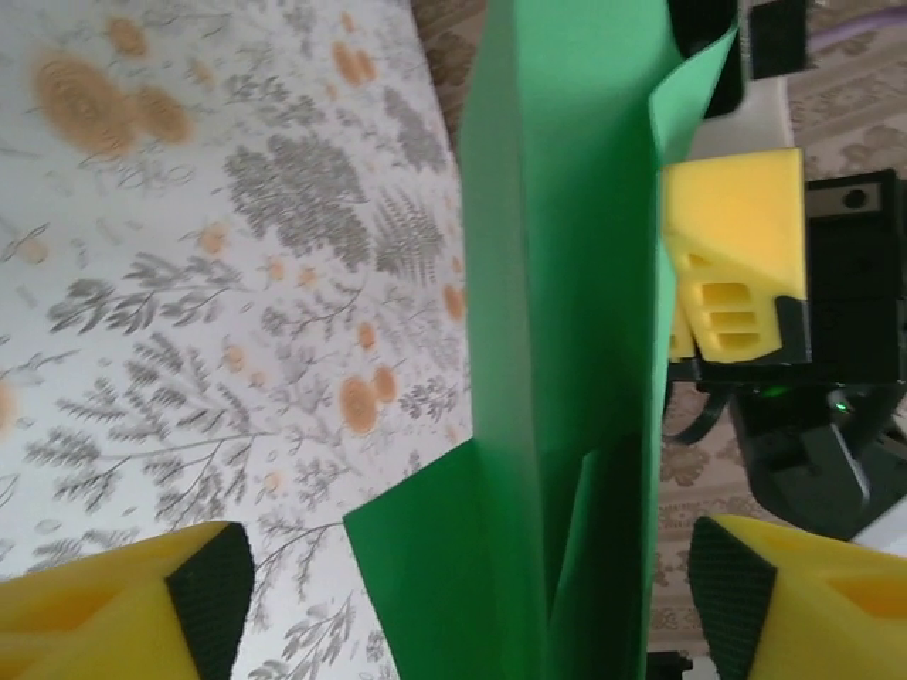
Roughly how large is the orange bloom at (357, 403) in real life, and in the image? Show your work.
Physical span ≈ 3.9 cm
Edges: (357, 377), (357, 434)
Apparent span = 434 - 377 = 57 px
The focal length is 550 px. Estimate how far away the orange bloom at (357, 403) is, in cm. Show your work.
Distance from the camera = focal length · physical span / apparent span = 550 · 3.9 / 57 = 37.6 cm
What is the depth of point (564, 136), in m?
0.095
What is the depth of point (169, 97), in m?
0.288
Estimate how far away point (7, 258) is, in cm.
20.0
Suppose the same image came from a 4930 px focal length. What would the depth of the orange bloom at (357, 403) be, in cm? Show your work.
Distance from the camera = focal length · physical span / apparent span = 4930 · 3.9 / 57 = 337.3 cm
